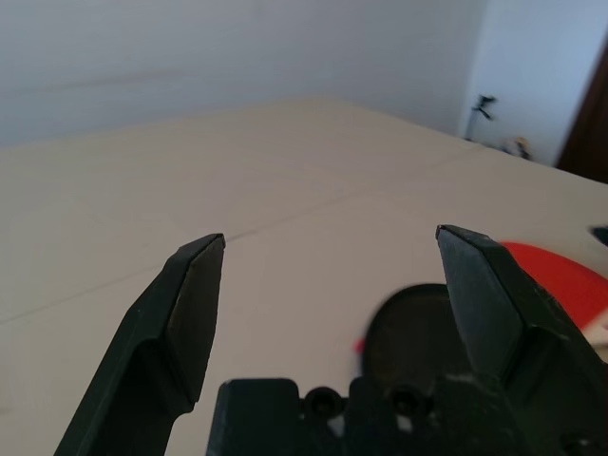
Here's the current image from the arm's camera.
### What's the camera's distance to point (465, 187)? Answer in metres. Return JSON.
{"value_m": 0.642}

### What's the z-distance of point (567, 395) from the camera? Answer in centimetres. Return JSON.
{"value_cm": 7.0}

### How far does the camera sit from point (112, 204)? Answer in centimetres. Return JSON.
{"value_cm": 51.7}

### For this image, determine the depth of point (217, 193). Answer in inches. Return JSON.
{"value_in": 22.2}

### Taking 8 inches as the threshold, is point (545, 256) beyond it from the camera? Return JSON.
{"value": true}

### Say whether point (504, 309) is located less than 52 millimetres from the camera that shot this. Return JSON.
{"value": false}

